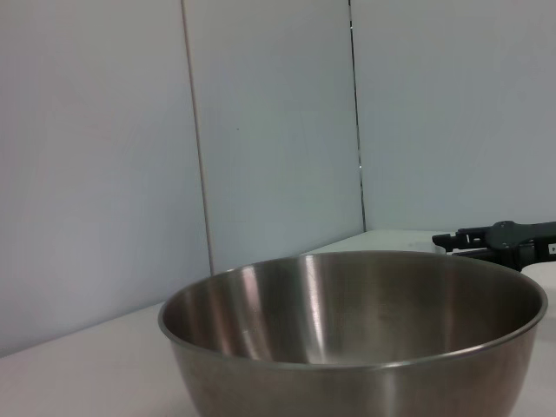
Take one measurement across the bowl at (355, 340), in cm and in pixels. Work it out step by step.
Actual span ~ 19.0 cm
Edge pixels: (163, 334), (535, 334)
Span in pixels = 535 - 163 = 372 px
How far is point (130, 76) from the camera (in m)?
0.610
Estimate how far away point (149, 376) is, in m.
0.445
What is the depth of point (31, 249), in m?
0.541
